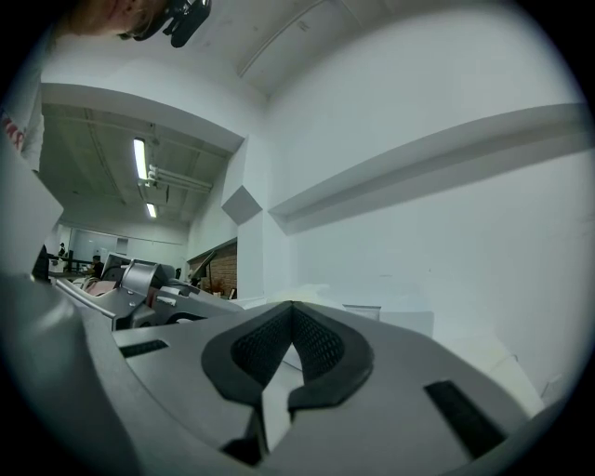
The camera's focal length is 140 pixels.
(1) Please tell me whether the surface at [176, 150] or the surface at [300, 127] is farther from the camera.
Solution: The surface at [176, 150].
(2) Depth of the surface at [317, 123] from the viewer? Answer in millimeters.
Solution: 698 millimeters.
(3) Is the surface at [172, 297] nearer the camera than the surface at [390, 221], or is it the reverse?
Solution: The surface at [172, 297].
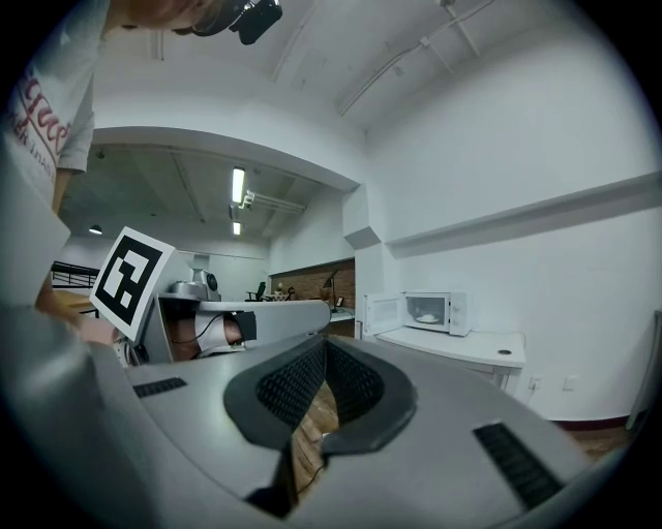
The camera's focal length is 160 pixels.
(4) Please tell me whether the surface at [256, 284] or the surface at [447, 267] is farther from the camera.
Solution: The surface at [256, 284].
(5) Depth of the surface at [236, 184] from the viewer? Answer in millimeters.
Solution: 2584 millimeters.
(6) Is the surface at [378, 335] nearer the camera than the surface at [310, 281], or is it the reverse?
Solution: The surface at [378, 335].
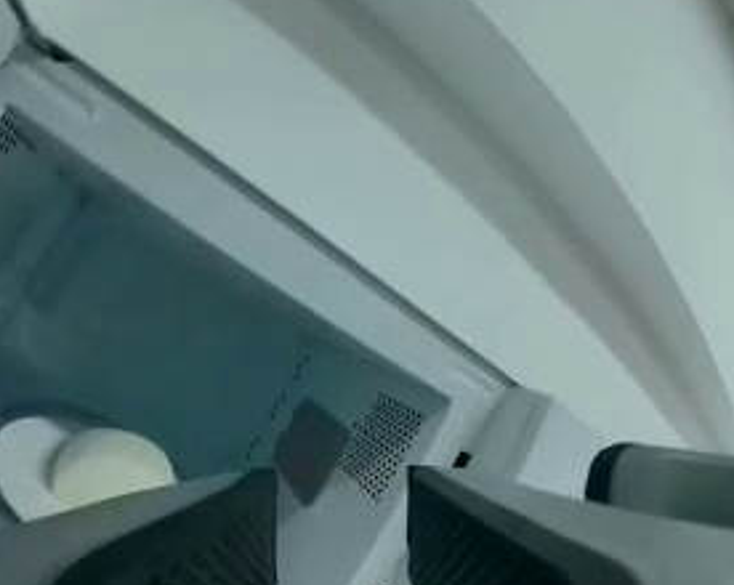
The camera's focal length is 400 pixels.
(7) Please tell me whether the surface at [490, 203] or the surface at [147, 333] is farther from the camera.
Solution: The surface at [490, 203].
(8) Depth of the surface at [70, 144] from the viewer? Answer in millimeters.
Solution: 140 millimeters.
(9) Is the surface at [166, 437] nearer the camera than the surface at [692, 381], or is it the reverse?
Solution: The surface at [166, 437].
